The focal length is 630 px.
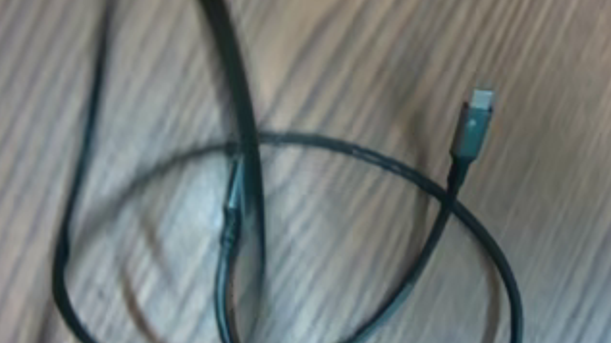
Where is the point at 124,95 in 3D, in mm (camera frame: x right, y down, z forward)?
(-77, -33, 275)

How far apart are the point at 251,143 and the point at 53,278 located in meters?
0.10

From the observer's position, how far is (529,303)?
26.6 centimetres

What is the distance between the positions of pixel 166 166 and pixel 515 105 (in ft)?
0.50

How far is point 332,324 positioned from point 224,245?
5.8 centimetres

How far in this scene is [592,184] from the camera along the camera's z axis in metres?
0.26

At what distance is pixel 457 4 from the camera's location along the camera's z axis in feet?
0.88

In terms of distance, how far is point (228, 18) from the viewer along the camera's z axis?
0.895 ft

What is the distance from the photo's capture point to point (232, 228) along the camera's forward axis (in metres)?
0.27

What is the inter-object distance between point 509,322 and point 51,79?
0.22 meters

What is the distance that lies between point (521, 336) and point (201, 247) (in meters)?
0.14

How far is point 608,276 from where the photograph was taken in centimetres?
26.4

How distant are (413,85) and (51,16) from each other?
0.16 metres

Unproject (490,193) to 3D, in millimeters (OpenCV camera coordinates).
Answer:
(81, 10, 267)

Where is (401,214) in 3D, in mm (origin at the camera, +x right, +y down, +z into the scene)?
(42, 19, 269)

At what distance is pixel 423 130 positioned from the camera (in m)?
0.27

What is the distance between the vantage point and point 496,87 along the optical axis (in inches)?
10.50

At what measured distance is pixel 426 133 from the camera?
268 millimetres
